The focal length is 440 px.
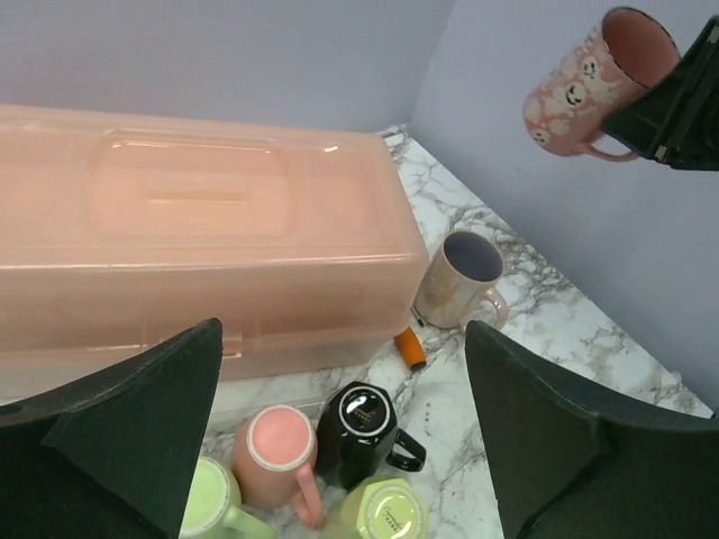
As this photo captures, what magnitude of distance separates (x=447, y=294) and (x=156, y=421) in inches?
19.20

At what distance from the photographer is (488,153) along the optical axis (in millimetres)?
809

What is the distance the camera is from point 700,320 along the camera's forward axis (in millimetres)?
652

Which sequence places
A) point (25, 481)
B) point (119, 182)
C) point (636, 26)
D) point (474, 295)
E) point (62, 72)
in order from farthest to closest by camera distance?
1. point (474, 295)
2. point (62, 72)
3. point (636, 26)
4. point (119, 182)
5. point (25, 481)

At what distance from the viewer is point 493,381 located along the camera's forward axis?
0.12 meters

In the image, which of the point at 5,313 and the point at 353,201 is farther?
the point at 353,201

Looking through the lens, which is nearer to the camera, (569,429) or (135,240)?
(569,429)

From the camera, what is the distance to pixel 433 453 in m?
0.51

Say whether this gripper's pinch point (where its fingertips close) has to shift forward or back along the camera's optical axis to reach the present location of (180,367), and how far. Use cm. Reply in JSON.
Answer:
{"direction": "back", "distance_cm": 3.4}

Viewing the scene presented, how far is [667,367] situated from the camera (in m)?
0.71

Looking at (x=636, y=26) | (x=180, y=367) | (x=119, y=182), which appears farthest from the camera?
(x=636, y=26)

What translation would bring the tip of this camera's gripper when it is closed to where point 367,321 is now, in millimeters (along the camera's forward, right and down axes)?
(292, 11, 28)

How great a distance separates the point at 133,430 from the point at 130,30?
1.614 ft

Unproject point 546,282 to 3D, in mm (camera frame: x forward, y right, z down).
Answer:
(733, 306, 13)

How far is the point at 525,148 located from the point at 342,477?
1.988ft

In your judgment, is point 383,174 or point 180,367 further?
point 383,174

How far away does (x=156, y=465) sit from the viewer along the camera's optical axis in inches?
4.01

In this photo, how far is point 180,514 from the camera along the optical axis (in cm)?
11.6

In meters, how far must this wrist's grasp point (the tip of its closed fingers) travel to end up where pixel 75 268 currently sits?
0.26

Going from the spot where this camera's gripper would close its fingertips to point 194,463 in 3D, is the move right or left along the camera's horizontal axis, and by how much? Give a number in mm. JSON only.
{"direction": "left", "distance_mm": 42}

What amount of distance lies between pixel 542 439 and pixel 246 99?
24.39 inches

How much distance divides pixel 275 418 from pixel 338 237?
0.17 m

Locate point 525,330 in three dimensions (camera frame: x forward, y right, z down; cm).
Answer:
(65.7, 24.2, 8.4)

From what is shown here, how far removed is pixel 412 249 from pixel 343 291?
7.4cm

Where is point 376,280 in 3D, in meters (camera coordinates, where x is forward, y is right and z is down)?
(0.400, 0.012, 0.005)

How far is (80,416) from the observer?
0.245 ft

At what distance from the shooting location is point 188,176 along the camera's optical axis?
0.38 meters
